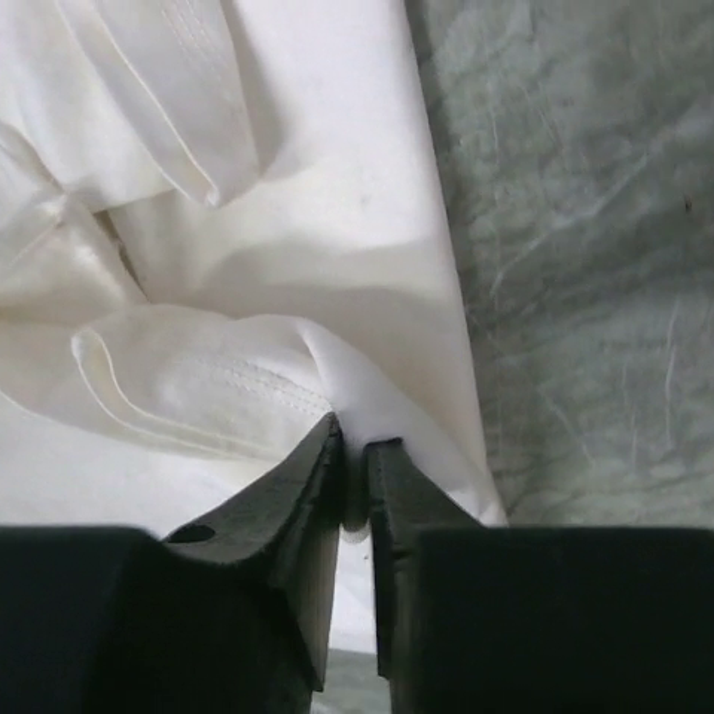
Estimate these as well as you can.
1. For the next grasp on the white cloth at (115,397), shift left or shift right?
left
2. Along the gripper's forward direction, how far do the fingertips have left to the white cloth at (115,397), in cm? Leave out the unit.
1.9
